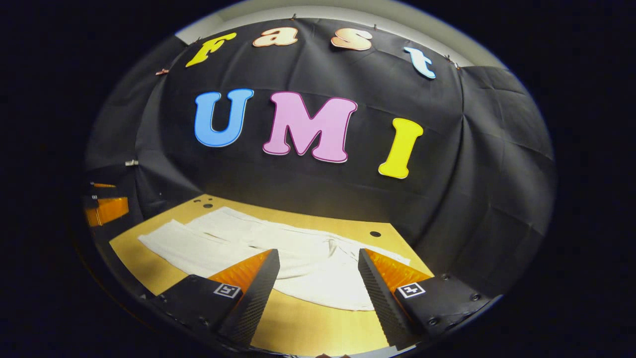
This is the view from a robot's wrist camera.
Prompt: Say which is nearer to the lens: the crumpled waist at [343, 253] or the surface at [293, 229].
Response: crumpled waist at [343, 253]

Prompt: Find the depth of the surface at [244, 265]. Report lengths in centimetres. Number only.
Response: 10.1

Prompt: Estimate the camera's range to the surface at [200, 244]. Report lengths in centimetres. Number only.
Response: 39.5

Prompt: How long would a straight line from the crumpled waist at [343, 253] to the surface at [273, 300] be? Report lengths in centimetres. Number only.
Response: 30.0

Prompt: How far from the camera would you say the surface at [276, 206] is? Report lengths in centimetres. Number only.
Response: 78.7

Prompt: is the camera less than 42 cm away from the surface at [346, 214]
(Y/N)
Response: N

